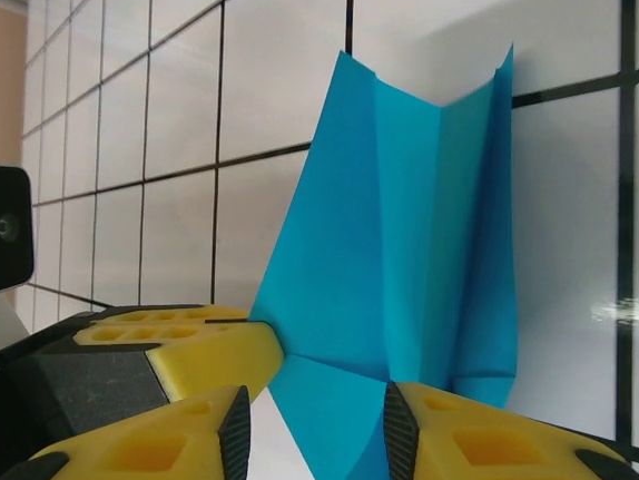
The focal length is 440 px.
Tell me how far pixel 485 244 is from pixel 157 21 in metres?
0.299

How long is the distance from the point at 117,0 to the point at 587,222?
0.412 meters

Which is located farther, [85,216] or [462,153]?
[85,216]

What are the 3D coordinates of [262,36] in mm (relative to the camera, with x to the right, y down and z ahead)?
(-31, -108, 233)

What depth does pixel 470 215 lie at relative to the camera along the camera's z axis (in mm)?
141

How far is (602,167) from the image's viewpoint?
0.124m

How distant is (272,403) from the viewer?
0.216 m

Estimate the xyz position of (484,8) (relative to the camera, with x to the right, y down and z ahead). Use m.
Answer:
(0.056, -0.078, 0.149)

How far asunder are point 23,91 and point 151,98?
18.35 inches

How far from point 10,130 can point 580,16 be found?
0.738 m

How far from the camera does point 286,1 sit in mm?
220

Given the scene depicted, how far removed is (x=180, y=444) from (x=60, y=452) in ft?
0.057

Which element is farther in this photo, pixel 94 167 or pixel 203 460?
pixel 94 167

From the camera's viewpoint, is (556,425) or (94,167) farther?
(94,167)

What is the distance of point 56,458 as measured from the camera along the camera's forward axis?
0.203ft

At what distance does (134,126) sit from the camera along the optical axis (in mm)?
344

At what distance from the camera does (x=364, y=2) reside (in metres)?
0.185

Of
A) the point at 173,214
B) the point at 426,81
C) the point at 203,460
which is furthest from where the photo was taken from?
the point at 173,214

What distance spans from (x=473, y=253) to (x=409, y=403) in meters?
0.077

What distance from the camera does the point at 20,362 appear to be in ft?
0.410

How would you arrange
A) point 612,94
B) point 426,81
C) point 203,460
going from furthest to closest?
1. point 426,81
2. point 612,94
3. point 203,460

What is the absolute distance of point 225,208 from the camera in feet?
0.823

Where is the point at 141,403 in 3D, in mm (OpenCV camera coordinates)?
(-50, 46, 121)
